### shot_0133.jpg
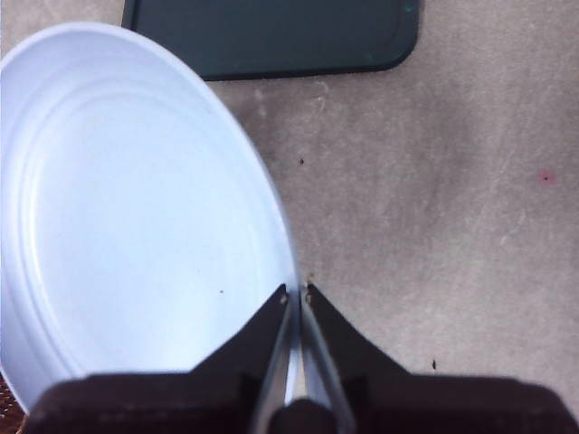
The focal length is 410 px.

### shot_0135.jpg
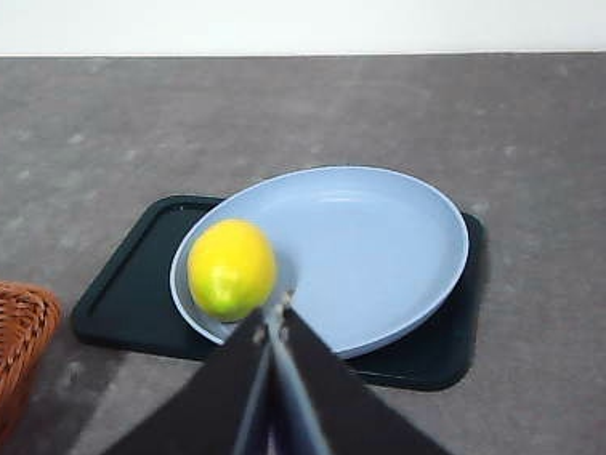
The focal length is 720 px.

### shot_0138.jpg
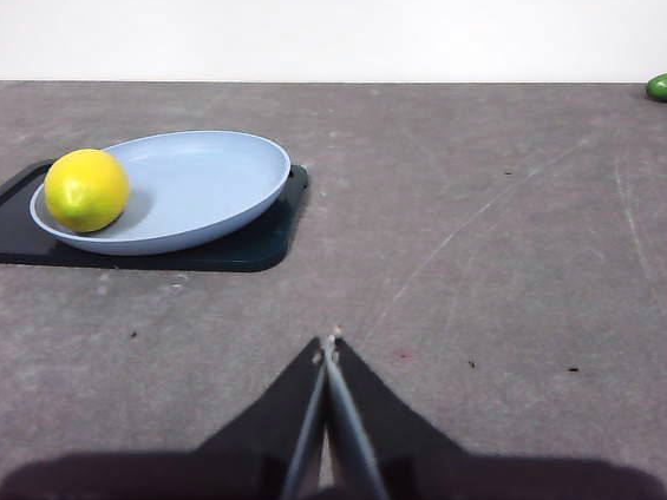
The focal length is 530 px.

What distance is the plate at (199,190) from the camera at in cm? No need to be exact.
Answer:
The plate at (199,190) sits about 45 cm away.
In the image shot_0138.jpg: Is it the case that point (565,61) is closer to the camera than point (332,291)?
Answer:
No
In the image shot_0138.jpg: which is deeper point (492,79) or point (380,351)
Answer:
Point (492,79), I'd say.
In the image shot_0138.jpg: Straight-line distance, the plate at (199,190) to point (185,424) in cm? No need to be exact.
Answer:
It's about 23 cm.
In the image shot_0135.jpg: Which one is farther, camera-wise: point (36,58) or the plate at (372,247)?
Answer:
Point (36,58).
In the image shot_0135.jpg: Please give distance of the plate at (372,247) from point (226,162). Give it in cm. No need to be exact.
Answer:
Roughly 19 cm.
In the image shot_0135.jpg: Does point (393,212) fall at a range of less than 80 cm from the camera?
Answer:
Yes
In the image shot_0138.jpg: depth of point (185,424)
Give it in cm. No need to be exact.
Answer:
Looks like 26 cm.
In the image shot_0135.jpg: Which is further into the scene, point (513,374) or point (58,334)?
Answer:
My answer is point (58,334).
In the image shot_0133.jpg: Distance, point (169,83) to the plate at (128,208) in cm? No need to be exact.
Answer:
Looks like 6 cm.
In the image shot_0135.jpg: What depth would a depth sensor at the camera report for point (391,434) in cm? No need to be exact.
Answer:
9 cm from the camera.
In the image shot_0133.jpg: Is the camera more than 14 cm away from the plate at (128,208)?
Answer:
Yes
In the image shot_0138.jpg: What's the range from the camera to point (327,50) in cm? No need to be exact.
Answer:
Around 73 cm.
